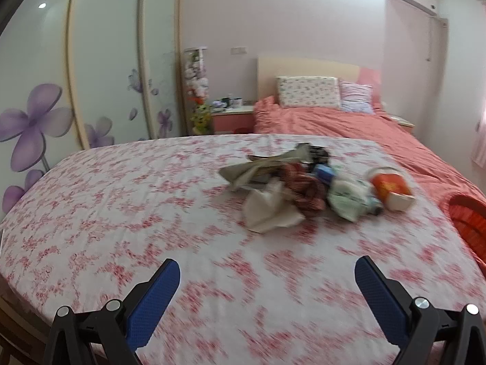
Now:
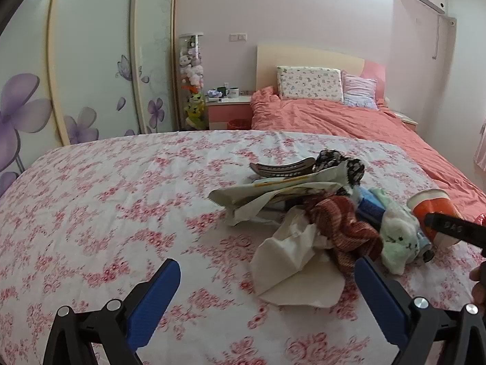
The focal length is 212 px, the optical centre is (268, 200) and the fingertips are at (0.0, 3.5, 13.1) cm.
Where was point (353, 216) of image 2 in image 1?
[304, 174]
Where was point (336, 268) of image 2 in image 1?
[298, 209]
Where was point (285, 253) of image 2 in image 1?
[263, 198]
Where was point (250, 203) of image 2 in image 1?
[243, 174]
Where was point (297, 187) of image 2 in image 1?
[273, 161]
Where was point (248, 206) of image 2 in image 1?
[242, 177]
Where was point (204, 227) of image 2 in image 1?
[215, 194]
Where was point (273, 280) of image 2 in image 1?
[258, 217]
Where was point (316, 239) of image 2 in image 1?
[283, 189]
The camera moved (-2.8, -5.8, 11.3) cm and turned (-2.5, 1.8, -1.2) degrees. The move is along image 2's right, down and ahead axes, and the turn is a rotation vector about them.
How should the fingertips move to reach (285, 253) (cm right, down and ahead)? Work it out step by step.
Match in image 1: (263, 198)
Lens distortion: small
Without the rotation = (263, 198) rotated by (2.5, -1.8, 1.2) degrees = (256, 189)
Parallax in y = 189 - 253 = -64 px
Pixels from centre = 189 - 200 = -11 px
Depth = (focal length × move down - pixels from centre × move ahead) / parallax = (212 × (-5.8) - (-11) × 11.3) / (-64) = (-1229.6 - (-124.3)) / (-64) = -1105.3 / (-64) = 17.3 cm
Right of the camera ≈ 1.4 cm
Down from the camera ≈ 4.5 cm
Offset = (right, down, depth) - fingertips = (1.4, 4.5, 17.3) - (0.0, 3.5, 13.1) = (1.4, 1.0, 4.2) cm
Would the fingertips close on that exact spot? no
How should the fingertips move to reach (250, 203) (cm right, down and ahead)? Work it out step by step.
Match in image 1: (243, 174)
Lens distortion: small
Without the rotation = (243, 174) rotated by (2.5, -1.8, 1.2) degrees = (237, 164)
Parallax in y = 164 - 203 = -39 px
Pixels from centre = 164 - 200 = -36 px
Depth = (focal length × move down - pixels from centre × move ahead) / parallax = (212 × (-5.8) - (-36) × 11.3) / (-39) = (-1229.6 - (-406.8)) / (-39) = -822.8 / (-39) = 21.1 cm
Right of the camera = (x - centre x) × depth / focal length = (250 - 268) × 21.1 / 212 = -1.8 cm
Down from the camera = (y - centre y) × depth / focal length = (203 - 200) × 21.1 / 212 = 0.3 cm
Offset = (right, down, depth) - fingertips = (-1.8, 0.3, 21.1) - (0.0, 3.5, 13.1) = (-1.8, -3.2, 8.0) cm
Would the fingertips close on that exact spot? no
